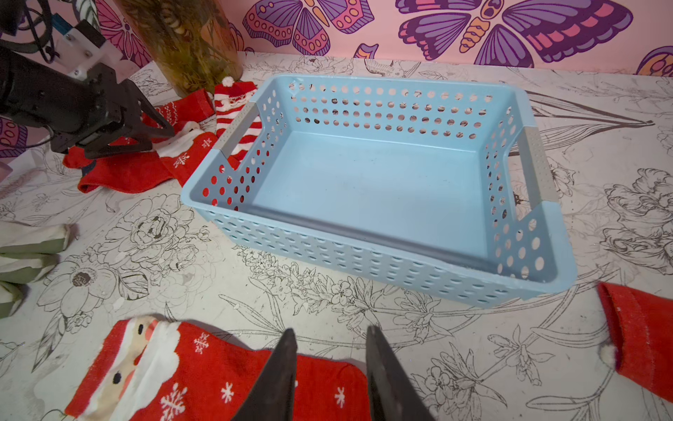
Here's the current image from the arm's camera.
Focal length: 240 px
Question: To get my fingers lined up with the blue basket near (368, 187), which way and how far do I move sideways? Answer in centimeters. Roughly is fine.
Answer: Roughly 4 cm to the right for the blue basket near (368, 187).

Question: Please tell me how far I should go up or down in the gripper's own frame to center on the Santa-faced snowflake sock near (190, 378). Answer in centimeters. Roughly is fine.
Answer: The up/down move of the end effector in its own frame that lines it up with the Santa-faced snowflake sock near (190, 378) is 12 cm down.

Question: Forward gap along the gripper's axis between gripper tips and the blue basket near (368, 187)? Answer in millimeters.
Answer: About 212 mm, forward only.

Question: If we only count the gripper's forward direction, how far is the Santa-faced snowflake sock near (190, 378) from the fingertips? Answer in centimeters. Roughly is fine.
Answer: I'd say 5 cm.

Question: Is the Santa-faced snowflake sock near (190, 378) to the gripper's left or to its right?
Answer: Left, judging by the image.

